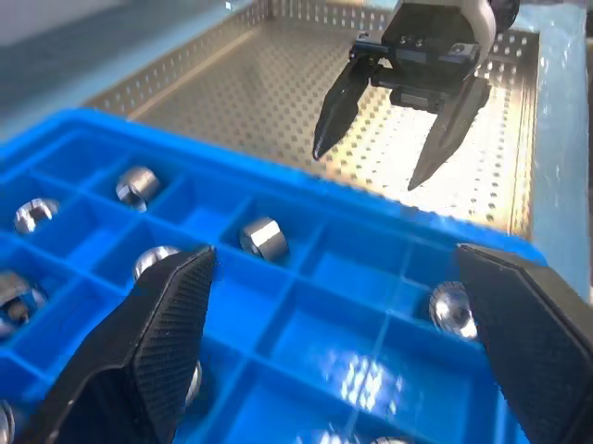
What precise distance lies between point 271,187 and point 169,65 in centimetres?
29.3

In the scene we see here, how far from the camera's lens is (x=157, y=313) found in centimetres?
6.8

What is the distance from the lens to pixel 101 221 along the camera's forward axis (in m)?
0.271

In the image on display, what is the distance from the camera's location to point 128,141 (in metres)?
0.285

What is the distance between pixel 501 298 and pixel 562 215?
0.863 ft

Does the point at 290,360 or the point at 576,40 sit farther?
the point at 576,40

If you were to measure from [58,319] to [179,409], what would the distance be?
175 millimetres

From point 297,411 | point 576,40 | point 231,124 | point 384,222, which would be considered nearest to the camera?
point 297,411

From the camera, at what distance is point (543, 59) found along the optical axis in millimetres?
450

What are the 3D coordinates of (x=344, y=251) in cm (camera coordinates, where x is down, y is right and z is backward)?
(1.8, 3.3, -25.1)

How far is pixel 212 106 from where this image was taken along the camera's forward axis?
1.375 ft

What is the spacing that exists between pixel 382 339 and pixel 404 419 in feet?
0.132

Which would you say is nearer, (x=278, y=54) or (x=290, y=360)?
(x=290, y=360)

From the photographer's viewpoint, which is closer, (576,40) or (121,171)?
(121,171)

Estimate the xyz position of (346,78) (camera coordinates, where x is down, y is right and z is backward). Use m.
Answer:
(-0.092, 0.031, -0.226)

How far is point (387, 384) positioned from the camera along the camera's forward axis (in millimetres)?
194

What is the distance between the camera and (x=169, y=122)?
401 millimetres

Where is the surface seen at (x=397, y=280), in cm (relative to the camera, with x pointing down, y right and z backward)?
(3.6, 6.5, -23.5)

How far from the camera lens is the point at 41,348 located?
199 mm

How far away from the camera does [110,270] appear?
232 millimetres

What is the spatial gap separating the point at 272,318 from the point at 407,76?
0.165m

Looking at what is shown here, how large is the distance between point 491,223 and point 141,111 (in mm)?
381

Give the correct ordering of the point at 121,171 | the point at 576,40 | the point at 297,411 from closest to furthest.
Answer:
the point at 297,411 < the point at 121,171 < the point at 576,40
